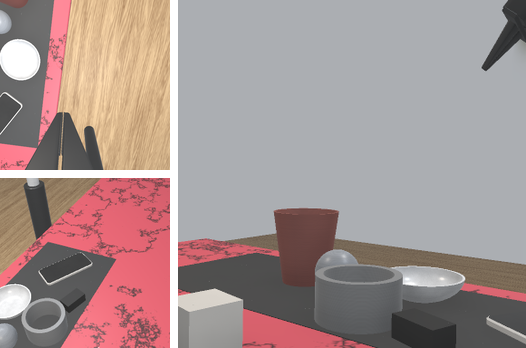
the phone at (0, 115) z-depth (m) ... 0.4
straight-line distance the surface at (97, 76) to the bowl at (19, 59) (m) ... 0.9
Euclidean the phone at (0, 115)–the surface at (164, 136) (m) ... 1.4
